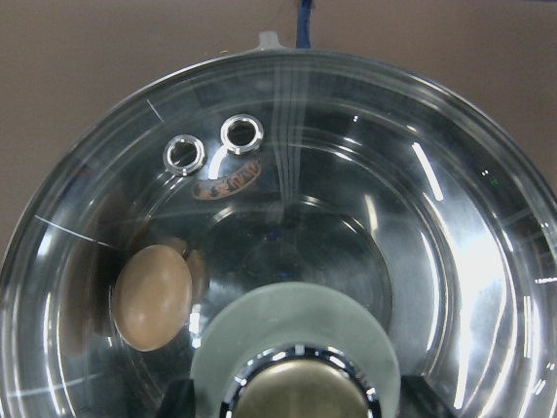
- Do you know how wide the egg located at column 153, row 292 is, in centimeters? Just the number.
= 4.1
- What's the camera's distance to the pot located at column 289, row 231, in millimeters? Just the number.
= 270
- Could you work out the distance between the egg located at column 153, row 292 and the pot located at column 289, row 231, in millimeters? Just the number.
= 86
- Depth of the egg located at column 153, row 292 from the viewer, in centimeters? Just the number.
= 24.2
